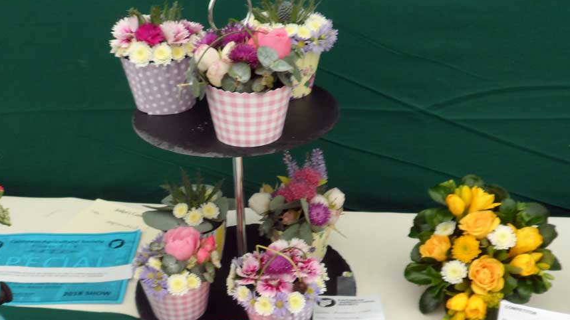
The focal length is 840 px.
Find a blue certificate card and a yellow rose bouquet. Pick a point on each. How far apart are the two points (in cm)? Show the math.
Blue certificate card: at (65, 266), depth ≈ 91.5 cm
Yellow rose bouquet: at (478, 251), depth ≈ 75.5 cm
Offset in the image plane ≈ 40.2 cm
Depth offset = 91.5 - 75.5 = 16.0 cm
Total distance = √(offset in the image plane² + depth offset²) = √(40.2² + 16.0²) = 43.3 cm
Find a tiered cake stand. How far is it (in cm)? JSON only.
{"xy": [208, 145], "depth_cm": 69.1}
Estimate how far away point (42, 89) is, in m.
0.997
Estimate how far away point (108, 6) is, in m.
0.918
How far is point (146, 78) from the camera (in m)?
0.704
